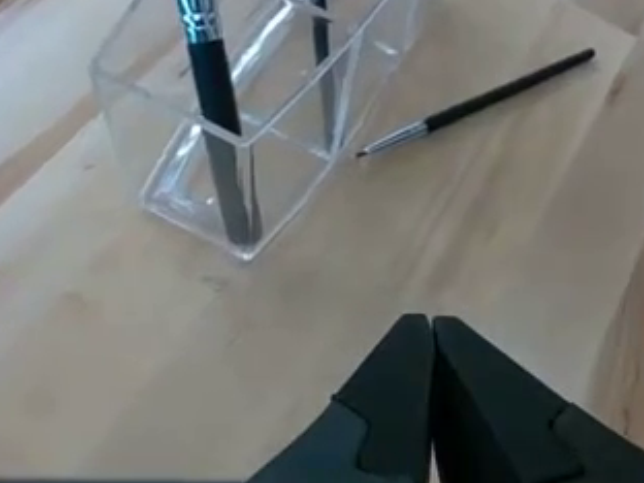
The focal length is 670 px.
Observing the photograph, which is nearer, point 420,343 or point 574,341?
point 420,343

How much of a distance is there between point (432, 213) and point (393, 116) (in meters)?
0.05

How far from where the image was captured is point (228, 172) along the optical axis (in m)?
0.24

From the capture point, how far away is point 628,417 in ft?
0.78

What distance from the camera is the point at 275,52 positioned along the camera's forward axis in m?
0.31

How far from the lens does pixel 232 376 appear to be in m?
0.24

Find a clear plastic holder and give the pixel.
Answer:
[273,91]

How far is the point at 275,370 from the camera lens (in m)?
0.24

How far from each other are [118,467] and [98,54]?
0.17 metres

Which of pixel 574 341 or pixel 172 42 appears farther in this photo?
pixel 172 42

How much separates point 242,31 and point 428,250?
0.14 m

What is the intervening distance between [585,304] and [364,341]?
0.09m

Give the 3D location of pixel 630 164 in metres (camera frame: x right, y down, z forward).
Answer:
(0.140, -0.035, 0.292)

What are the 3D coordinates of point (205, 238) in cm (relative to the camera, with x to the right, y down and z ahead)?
(-4.4, -0.1, 26.0)

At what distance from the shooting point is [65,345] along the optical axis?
23.8cm

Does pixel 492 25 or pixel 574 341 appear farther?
pixel 492 25

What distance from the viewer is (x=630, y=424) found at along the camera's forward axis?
9.32 inches

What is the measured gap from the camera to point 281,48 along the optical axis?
0.31 meters
